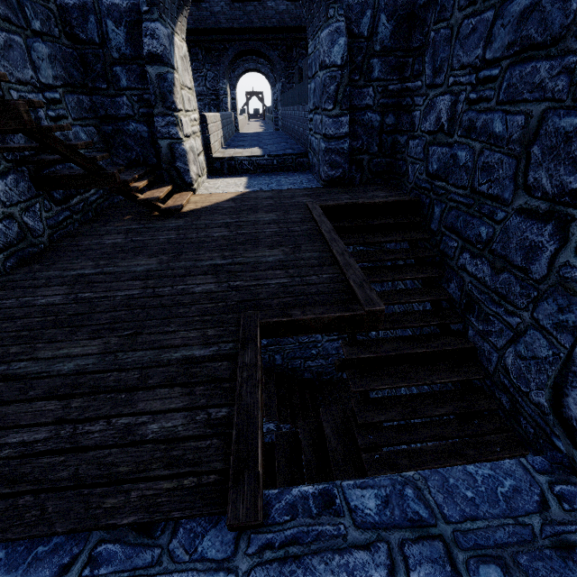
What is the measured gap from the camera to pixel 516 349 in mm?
3557

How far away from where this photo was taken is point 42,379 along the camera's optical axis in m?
1.97

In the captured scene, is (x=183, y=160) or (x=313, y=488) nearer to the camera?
(x=313, y=488)

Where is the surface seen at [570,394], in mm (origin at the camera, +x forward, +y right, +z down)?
(1336, 1305, 491)

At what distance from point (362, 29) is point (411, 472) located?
674 cm

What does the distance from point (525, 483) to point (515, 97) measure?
394 centimetres

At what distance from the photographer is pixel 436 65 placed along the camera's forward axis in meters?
4.65

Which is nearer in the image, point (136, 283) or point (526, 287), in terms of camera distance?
point (136, 283)

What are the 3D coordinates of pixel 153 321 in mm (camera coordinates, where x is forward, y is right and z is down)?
(2475, -1156, 282)

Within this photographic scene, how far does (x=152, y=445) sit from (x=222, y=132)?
1094cm

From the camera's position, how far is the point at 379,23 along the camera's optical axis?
515 centimetres

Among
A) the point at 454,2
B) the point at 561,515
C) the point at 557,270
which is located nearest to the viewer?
the point at 561,515

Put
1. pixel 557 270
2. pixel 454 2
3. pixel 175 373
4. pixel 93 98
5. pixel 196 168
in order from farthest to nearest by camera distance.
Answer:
1. pixel 196 168
2. pixel 93 98
3. pixel 454 2
4. pixel 557 270
5. pixel 175 373

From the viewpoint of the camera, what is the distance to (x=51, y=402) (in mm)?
1803

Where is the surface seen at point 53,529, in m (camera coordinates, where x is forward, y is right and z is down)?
(1.25, -1.02, 1.04)

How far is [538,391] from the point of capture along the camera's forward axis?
329 cm

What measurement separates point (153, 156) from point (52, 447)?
581cm

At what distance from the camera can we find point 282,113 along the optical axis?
1516 cm

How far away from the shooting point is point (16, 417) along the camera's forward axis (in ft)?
5.64

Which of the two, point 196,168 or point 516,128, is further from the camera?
point 196,168

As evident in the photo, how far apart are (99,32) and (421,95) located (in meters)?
5.63

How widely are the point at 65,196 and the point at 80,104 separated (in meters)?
1.88

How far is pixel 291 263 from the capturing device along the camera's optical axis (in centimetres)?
331
